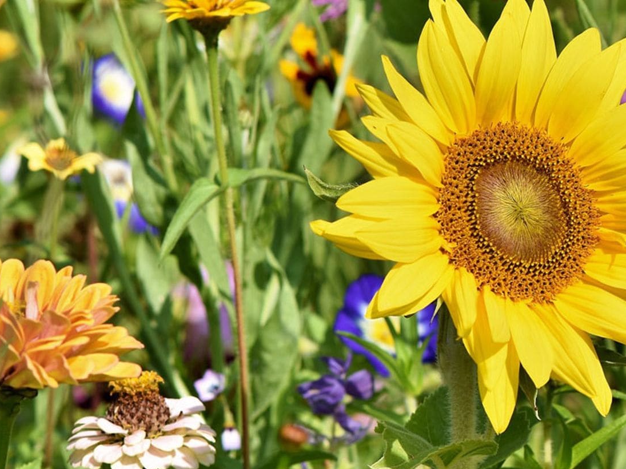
What would you say the width of the sunflower center disc is (centimeters)? Digits only.

5.6

What is the depth value of the sunflower center disc (centimeters)? Digits only.

53.3

I want to know how far the white zinnia at (144, 444) is from the sunflower center disc at (515, 211). [centimeters] Digits only.

13.5

